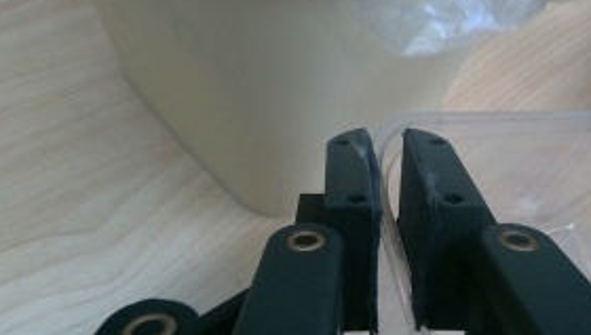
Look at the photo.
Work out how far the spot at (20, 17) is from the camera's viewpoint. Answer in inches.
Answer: 10.7 inches
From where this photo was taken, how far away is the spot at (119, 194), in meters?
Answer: 0.214 meters
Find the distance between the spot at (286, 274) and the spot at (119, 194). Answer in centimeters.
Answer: 16.7 centimeters
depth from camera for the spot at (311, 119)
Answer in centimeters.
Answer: 15.1 centimeters
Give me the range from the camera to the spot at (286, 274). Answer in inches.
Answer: 2.6 inches
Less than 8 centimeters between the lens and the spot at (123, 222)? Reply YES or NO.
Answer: NO
